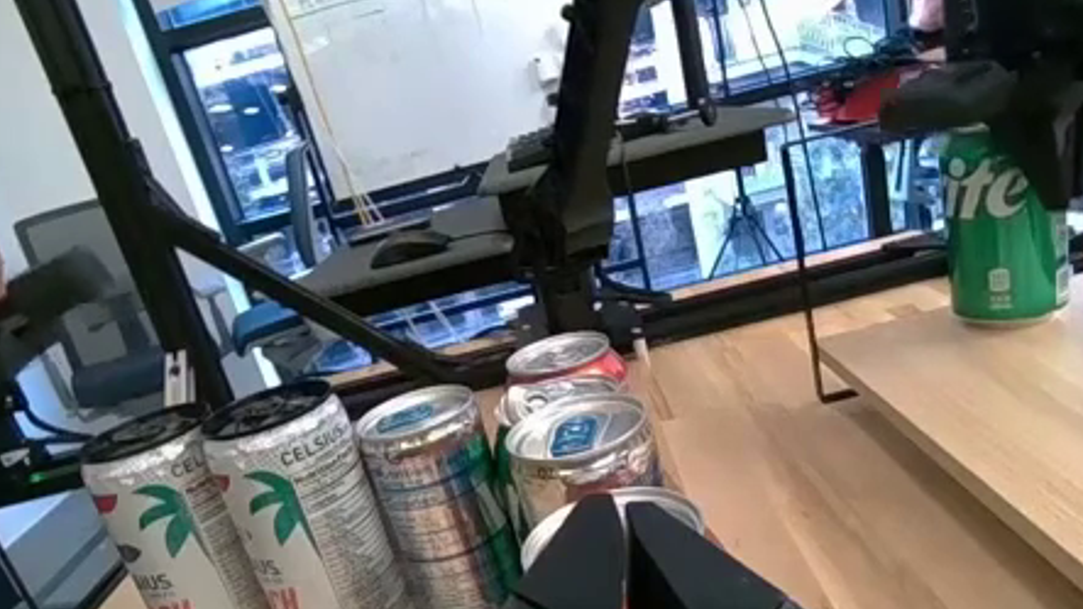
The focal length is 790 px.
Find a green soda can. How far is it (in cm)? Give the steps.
Location: (1005, 228)
Edge pixels: (999, 153), (1013, 321)
Span in the image = √((1013 - 999)² + (321 - 153)²) = 169 px
Real span ≈ 10.4 cm
Depth = focal length · real span / span in the image = 790 · 10.4 / 169 = 48.6 cm
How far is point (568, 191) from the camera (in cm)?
67.3
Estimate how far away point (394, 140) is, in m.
3.451
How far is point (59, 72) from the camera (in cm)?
66.0
